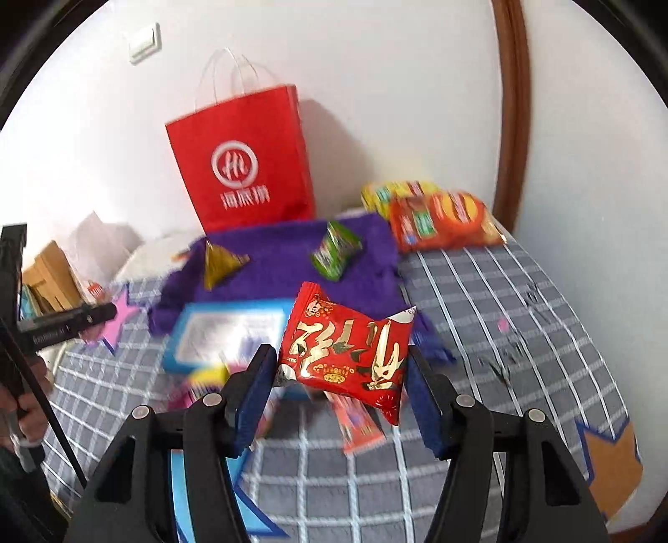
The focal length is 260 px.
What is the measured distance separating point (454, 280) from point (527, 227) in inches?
14.27

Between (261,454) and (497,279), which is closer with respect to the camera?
(261,454)

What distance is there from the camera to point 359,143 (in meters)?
0.476

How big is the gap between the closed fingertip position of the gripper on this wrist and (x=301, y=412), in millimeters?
133

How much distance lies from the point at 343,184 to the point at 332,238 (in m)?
0.243

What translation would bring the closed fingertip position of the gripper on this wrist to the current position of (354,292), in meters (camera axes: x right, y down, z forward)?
(0.020, -0.026, 0.205)

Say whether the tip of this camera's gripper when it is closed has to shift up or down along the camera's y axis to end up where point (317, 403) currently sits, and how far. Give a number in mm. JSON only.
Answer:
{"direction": "down", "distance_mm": 78}

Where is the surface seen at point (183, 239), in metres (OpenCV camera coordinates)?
(-0.371, -0.106, 0.531)

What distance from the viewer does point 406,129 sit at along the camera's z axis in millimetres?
458

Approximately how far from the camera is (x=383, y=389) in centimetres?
9.2

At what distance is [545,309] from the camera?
0.894 feet

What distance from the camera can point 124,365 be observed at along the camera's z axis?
10.58 inches

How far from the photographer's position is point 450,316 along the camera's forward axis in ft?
0.947

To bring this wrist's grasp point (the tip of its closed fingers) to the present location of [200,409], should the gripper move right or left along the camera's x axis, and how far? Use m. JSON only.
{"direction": "left", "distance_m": 0.043}

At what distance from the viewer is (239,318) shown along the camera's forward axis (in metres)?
0.245

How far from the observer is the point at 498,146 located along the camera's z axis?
46.9cm

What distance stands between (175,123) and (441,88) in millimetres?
518

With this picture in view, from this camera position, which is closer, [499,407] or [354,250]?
[499,407]

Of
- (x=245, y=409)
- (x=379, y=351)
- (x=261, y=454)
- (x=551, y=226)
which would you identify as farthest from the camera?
(x=551, y=226)

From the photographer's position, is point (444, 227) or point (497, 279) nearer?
point (497, 279)

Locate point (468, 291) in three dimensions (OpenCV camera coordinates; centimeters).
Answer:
(17.5, 0.9, 31.8)

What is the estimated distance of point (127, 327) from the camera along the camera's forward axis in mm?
329

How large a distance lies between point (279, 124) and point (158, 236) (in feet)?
1.573

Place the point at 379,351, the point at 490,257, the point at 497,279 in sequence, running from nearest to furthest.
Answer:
the point at 379,351 → the point at 497,279 → the point at 490,257

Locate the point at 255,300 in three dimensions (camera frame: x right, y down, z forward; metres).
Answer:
(-0.116, 0.022, 0.345)

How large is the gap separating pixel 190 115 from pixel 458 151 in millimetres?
551

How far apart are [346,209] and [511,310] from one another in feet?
1.274
